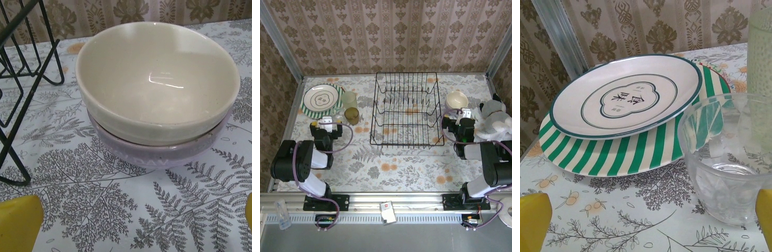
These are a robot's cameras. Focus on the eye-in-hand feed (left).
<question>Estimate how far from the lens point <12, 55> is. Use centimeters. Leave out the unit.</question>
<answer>37.4</answer>
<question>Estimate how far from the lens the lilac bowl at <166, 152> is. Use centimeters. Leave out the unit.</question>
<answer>12.7</answer>
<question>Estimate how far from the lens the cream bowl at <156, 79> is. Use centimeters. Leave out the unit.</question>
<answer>19.0</answer>
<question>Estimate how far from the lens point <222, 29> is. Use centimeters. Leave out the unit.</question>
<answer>35.5</answer>
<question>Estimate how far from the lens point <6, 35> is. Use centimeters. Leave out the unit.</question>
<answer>13.9</answer>
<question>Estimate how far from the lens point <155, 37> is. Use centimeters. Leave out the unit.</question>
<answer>17.6</answer>
